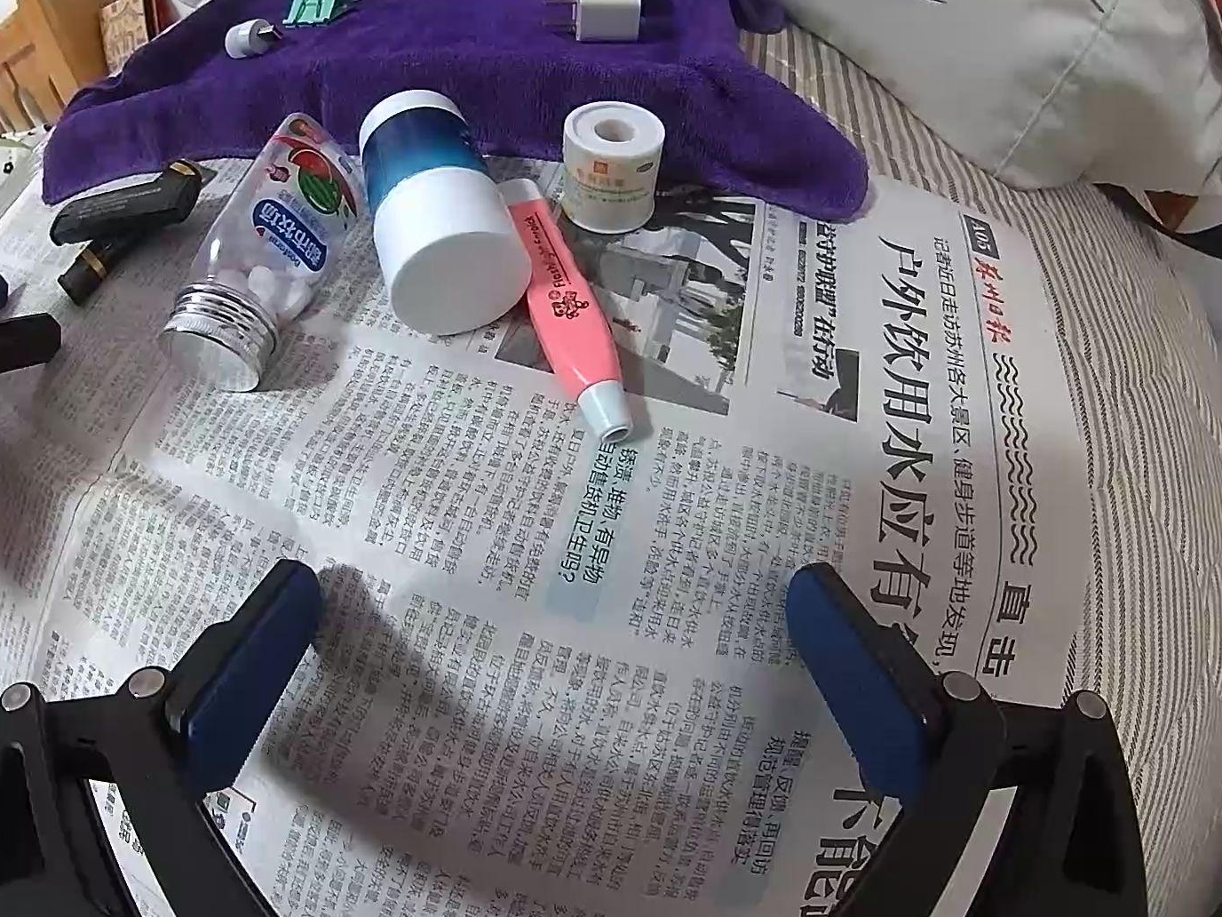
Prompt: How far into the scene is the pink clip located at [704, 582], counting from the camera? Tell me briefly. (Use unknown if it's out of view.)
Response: unknown

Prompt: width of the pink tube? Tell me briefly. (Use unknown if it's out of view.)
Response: About 0.7 inches, judging by the image.

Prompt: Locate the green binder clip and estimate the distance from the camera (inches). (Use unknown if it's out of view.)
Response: [313, 6], 9.5 inches

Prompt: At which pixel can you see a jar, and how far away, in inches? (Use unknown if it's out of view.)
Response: [437, 205], 4.6 inches

